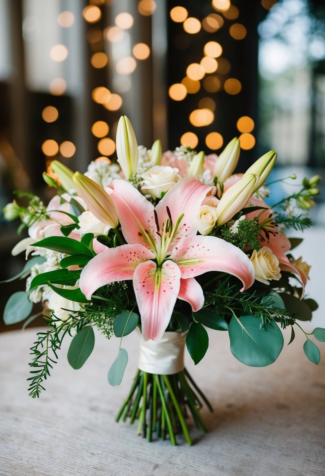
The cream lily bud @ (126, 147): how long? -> about 75 mm
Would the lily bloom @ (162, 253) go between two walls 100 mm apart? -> nope
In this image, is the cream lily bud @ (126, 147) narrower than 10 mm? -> nope
